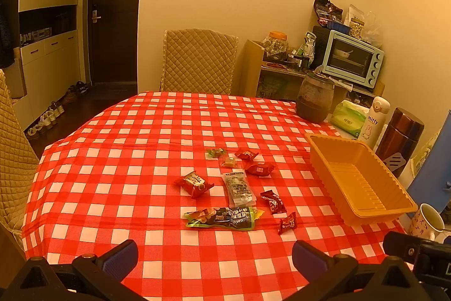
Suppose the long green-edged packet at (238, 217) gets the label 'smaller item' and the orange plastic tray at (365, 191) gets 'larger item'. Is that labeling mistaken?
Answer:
no
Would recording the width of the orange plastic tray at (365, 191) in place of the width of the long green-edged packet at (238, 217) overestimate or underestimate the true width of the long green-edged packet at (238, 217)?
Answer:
overestimate
